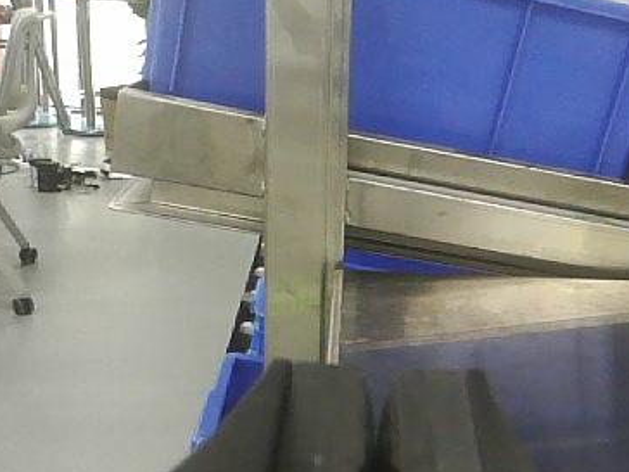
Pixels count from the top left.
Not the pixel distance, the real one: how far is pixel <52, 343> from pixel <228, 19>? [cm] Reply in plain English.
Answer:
Measured point to point, pixel <52, 343> and pixel <228, 19> are 179.3 centimeters apart.
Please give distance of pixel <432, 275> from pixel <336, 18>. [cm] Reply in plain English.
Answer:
The distance of pixel <432, 275> from pixel <336, 18> is about 21.3 centimeters.
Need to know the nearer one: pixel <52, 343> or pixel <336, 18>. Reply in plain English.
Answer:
In the comparison between pixel <52, 343> and pixel <336, 18>, the closer to the camera is pixel <336, 18>.
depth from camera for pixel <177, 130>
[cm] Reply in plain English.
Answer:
The depth of pixel <177, 130> is 69.9 centimeters.
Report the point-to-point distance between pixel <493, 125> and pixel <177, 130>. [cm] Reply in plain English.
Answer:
Measured in 3D, the distance from pixel <493, 125> to pixel <177, 130> is 27.6 centimeters.
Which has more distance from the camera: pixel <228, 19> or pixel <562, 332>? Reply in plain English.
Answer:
When pixel <562, 332> and pixel <228, 19> are compared by camera distance, the farther is pixel <228, 19>.
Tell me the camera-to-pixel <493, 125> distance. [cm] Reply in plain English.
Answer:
The z-distance from the camera to pixel <493, 125> is 75.3 centimeters.
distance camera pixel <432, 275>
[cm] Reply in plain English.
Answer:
Looking through the camera, pixel <432, 275> is about 67.6 centimeters away.
